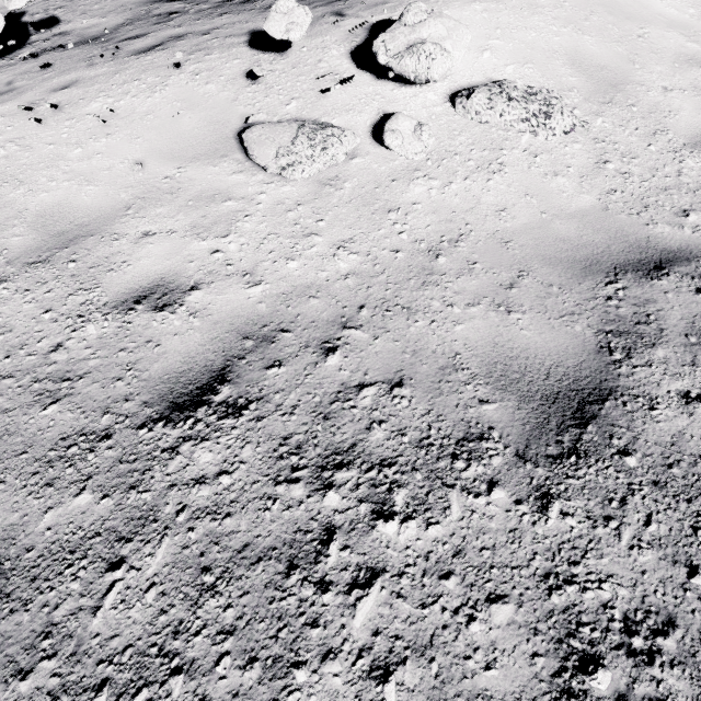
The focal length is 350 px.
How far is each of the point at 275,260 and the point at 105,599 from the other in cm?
236

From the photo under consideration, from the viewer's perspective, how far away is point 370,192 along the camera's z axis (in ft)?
11.0

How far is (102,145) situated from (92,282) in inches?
85.4

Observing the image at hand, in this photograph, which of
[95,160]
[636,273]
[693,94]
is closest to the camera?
[636,273]

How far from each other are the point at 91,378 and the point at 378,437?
1.92 m

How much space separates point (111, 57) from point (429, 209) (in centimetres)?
558

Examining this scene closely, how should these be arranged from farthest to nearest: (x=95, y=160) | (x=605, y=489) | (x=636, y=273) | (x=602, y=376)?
(x=95, y=160), (x=636, y=273), (x=602, y=376), (x=605, y=489)

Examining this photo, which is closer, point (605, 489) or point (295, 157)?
point (605, 489)

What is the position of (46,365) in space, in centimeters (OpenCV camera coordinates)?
(-209, 10, 241)

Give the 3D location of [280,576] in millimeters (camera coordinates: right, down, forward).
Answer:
(-301, 980, 1519)

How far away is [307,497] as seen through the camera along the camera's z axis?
1.73 metres

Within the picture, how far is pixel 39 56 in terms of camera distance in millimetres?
6039

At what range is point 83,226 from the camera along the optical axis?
10.5 ft

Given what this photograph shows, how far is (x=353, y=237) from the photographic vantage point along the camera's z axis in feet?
10.1

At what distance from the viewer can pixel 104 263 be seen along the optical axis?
2.93 m

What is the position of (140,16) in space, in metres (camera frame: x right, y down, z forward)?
(-3.87, -6.16, 6.47)

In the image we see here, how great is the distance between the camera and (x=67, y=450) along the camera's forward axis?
6.48ft

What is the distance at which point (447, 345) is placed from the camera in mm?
2305

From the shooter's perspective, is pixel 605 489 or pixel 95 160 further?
pixel 95 160

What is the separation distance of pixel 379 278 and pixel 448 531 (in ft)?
6.06

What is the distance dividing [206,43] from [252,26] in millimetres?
773

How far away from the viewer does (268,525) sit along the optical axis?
1.66 meters

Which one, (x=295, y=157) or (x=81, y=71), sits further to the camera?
(x=81, y=71)
